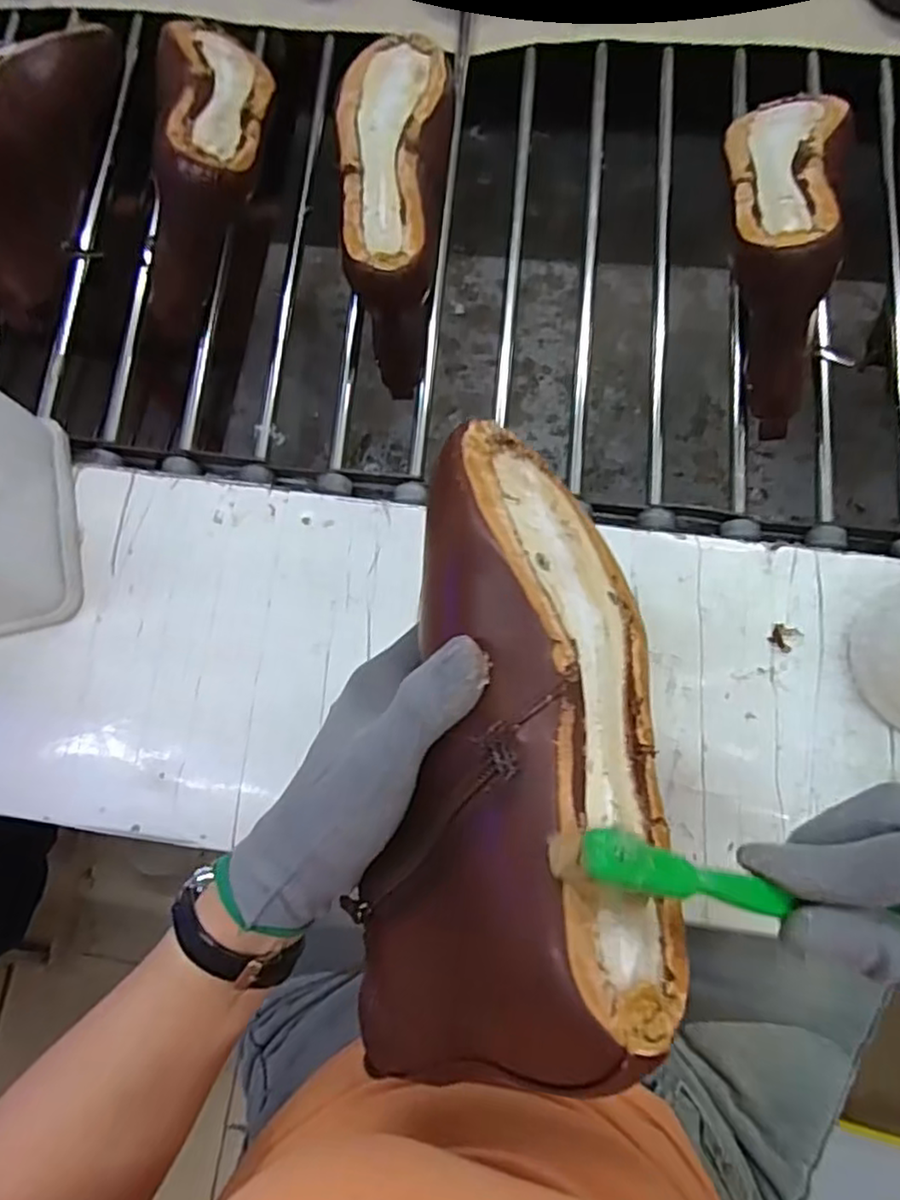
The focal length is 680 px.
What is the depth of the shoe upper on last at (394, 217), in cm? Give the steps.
Edges: (394, 35), (394, 399)
Real span ≈ 28.6 cm
Span in pixels = 399 - 35 = 364 px
Distance = focal length * real span / span in pixels = 680 * 28.6 / 364 = 53.4 cm
